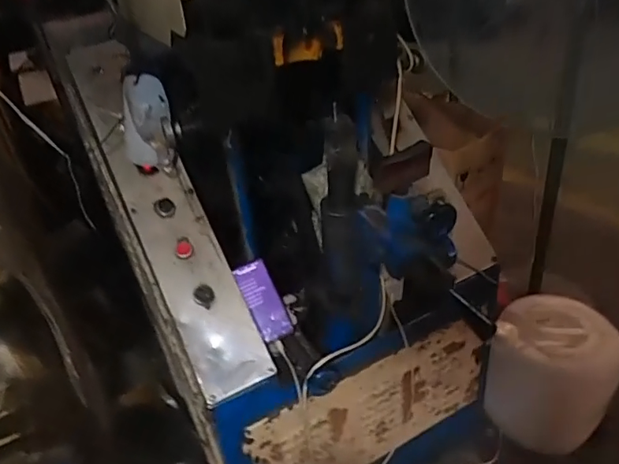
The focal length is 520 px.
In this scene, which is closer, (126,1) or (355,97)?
(355,97)

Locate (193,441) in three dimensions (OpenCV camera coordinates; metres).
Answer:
(-0.242, 0.439, 1.085)

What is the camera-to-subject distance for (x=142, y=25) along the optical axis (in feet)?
3.321

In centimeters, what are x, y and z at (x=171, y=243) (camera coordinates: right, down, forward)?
(-24.8, 2.0, 93.3)

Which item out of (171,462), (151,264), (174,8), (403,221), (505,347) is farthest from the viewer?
(505,347)

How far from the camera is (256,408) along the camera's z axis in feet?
2.962

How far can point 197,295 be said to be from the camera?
2.981 feet

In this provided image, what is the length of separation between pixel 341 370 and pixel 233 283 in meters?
0.255

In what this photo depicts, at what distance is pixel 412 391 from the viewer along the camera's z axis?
1116mm

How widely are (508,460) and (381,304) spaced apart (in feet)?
2.047

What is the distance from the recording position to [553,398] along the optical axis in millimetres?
1316

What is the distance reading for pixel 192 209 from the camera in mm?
963

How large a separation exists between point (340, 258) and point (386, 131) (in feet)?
1.087

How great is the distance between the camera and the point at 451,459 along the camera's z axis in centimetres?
135.5

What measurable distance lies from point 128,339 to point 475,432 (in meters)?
1.120

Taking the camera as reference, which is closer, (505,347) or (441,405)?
(441,405)

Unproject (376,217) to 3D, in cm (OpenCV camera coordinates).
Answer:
(10.4, -2.2, 80.5)

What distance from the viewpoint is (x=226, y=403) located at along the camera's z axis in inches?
34.07

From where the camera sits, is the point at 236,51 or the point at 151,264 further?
the point at 151,264

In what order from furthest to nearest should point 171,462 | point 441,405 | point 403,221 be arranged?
point 441,405
point 171,462
point 403,221

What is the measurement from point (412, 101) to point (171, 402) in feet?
3.672

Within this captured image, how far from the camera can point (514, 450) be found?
1347 millimetres

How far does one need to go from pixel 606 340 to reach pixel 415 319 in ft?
2.021
